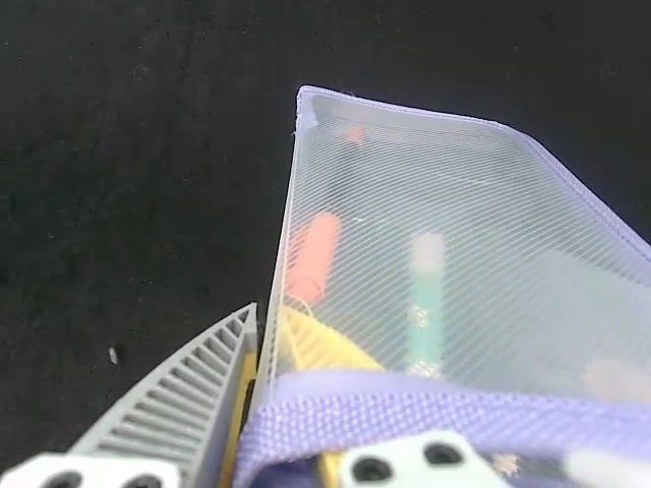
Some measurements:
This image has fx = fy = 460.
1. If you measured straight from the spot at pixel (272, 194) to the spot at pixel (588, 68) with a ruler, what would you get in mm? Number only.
198
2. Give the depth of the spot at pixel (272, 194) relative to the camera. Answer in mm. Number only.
249
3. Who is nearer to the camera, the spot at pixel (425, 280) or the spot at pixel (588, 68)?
spot at pixel (425, 280)
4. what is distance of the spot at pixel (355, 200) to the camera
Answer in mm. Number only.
232
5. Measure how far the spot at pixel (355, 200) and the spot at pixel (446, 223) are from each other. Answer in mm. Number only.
46
